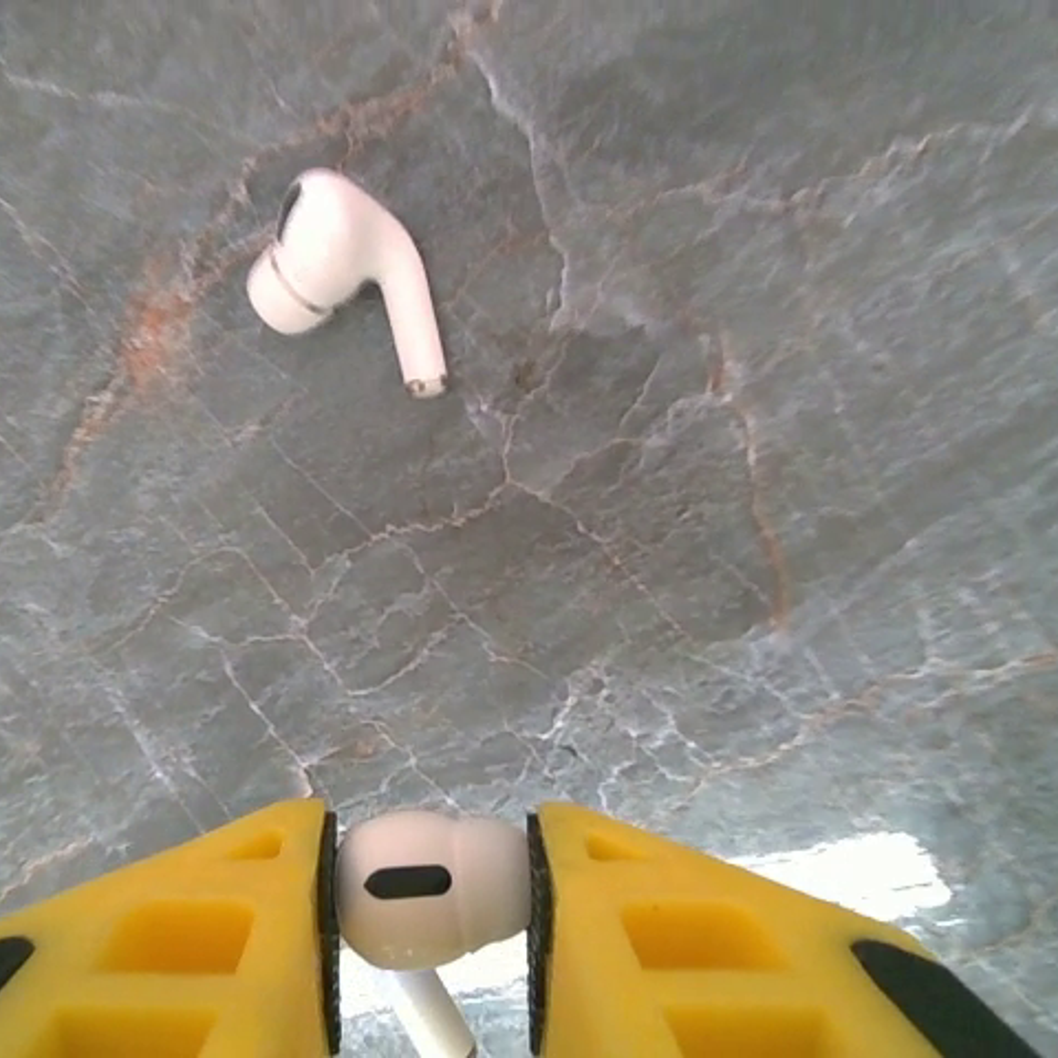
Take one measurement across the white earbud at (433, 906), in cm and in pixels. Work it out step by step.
Actual size ≈ 1.4 cm
Edges: (430, 815), (436, 965)
Apparent size = √((436 - 430)² + (965 - 815)²) = 150 px
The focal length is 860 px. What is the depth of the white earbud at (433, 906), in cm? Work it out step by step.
Depth = focal length · actual size / apparent size = 860 · 1.4 / 150 = 8.0 cm
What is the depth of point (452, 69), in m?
0.12
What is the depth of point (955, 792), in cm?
12.1
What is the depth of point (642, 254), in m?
0.12
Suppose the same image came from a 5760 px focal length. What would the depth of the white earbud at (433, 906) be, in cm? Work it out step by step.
Depth = focal length · actual size / apparent size = 5760 · 1.4 / 150 = 53.8 cm
